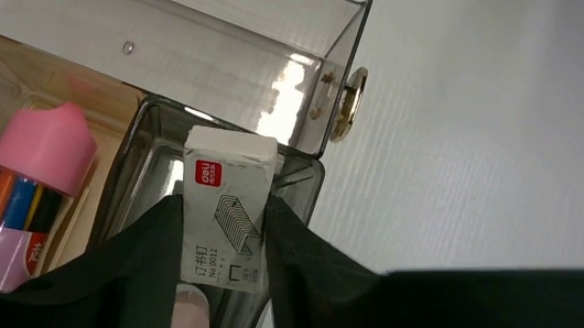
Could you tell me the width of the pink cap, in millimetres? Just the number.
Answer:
39
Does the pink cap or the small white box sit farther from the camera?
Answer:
pink cap
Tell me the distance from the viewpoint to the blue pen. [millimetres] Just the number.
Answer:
186
